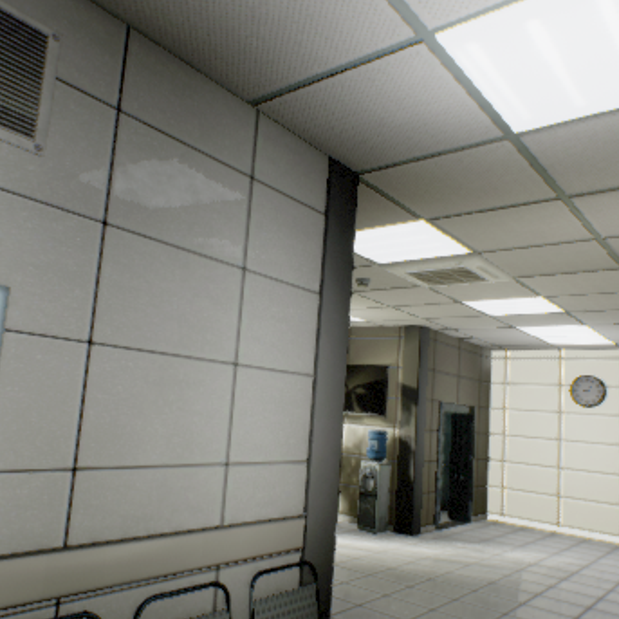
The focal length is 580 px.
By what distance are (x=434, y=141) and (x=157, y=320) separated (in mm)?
1851

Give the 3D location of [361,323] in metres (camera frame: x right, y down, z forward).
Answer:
(0.84, 0.26, 9.78)

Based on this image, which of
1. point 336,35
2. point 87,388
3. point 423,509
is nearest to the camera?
point 87,388

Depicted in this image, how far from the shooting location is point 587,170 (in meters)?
3.55

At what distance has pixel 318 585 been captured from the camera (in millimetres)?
3238

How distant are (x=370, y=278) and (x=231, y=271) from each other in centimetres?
386

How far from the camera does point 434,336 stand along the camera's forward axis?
9.83 metres

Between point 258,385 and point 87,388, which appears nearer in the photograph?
point 87,388

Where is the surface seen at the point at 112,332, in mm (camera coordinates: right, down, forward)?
(-807, 98, 2301)

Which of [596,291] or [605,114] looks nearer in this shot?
[605,114]

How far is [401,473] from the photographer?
912 centimetres

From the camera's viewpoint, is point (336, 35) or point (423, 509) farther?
point (423, 509)

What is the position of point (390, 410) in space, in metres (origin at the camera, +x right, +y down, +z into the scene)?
(1.29, 1.67, 9.48)

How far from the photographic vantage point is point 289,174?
10.7 feet

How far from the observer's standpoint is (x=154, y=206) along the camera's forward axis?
2.50 metres

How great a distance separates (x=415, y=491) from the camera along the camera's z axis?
902 centimetres

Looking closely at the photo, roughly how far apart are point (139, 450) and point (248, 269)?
3.49 feet

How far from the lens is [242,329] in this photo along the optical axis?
2902 mm

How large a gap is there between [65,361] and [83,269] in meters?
0.37

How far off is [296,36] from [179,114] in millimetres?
627

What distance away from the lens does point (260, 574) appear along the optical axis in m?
2.77

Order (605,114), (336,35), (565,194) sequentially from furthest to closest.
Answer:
(565,194) > (605,114) > (336,35)

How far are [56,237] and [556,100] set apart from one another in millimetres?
2328
